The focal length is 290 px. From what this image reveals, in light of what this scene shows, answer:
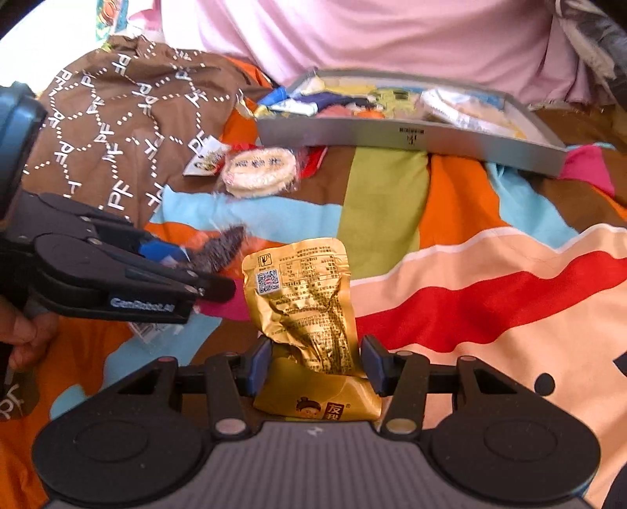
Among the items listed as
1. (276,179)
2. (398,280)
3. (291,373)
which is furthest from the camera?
(276,179)

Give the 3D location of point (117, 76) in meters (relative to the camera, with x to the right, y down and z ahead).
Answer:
(-0.289, -0.283, 0.272)

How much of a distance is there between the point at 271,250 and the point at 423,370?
101mm

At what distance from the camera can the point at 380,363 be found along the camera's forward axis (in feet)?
0.335

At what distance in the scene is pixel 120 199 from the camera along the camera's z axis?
239mm

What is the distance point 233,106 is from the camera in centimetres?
34.1

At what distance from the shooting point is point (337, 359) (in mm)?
132

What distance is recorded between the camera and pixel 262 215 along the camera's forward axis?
0.814 ft

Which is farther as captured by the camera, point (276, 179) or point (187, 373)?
point (276, 179)

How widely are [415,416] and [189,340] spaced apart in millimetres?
162

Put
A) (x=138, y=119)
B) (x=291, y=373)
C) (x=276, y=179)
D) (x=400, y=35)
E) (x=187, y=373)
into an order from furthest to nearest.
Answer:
(x=400, y=35) → (x=138, y=119) → (x=276, y=179) → (x=291, y=373) → (x=187, y=373)

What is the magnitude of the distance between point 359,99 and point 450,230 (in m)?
0.285

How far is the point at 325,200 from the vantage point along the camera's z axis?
0.825 feet

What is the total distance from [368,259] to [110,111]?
1.309 feet

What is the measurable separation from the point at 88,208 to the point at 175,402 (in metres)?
0.171

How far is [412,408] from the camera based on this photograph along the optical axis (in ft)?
0.205

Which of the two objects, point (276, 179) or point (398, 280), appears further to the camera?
point (276, 179)

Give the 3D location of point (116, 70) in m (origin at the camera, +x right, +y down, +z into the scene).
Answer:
(-0.286, -0.288, 0.262)

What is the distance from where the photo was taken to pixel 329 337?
0.135 meters

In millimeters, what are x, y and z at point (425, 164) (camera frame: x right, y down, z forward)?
(106, -106, 258)

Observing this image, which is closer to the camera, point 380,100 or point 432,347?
point 432,347

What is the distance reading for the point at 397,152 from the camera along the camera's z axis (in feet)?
0.883

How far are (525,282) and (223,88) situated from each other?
1.364 feet
